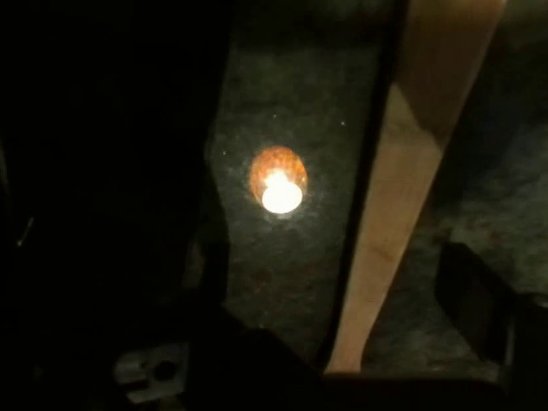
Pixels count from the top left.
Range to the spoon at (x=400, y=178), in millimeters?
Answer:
about 149 mm
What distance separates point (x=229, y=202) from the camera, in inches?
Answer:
about 6.1 in
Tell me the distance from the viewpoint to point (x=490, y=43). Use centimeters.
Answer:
about 12.9 cm
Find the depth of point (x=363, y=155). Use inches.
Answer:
about 5.8 in
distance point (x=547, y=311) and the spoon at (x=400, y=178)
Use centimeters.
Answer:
about 5.3 cm
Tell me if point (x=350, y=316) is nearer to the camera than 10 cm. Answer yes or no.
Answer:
no
